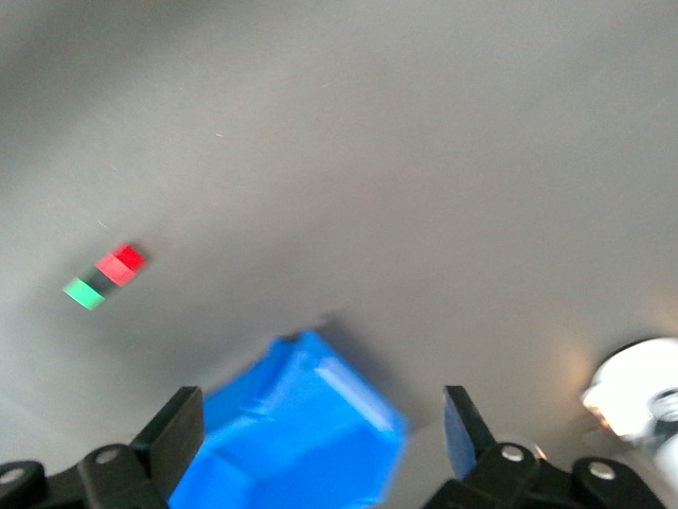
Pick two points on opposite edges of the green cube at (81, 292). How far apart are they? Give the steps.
Physical size ≈ 4.6 cm
Endpoints: (69, 284), (97, 304)
Size in pixels = √((97 − 69)² + (304 − 284)²) = 34 px
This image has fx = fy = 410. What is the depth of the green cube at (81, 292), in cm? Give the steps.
Distance = focal length × physical size ÷ size in pixels = 410 × 4.6 ÷ 34 = 55.5 cm
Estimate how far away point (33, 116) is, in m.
0.485
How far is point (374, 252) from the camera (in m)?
0.572
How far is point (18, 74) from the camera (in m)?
0.465
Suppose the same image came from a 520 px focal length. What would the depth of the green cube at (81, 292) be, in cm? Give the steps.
Distance = focal length × physical size ÷ size in pixels = 520 × 4.6 ÷ 34 = 70.4 cm
